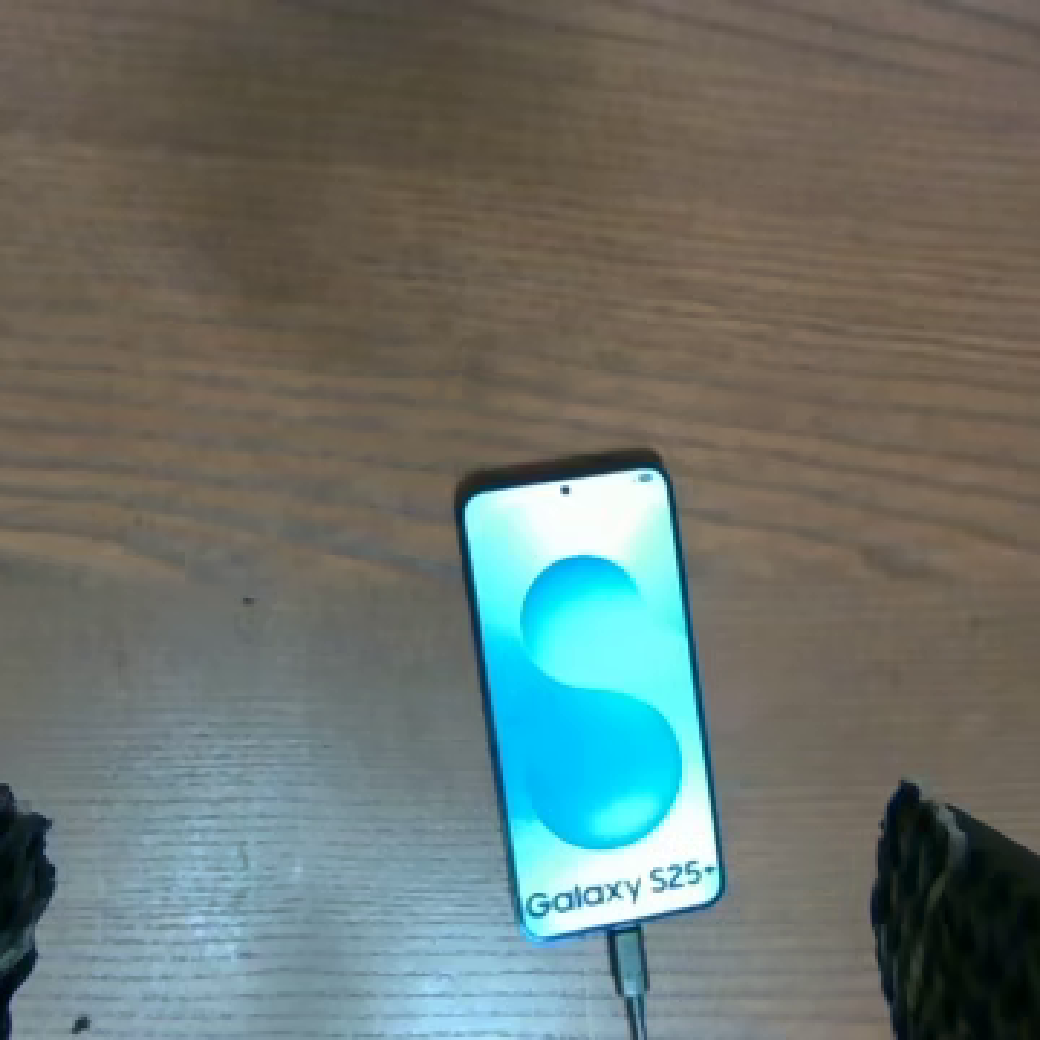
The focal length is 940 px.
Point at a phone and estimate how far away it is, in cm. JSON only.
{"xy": [587, 665], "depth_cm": 32.0}
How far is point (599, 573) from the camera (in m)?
0.320
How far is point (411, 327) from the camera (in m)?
0.319
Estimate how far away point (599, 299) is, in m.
0.330
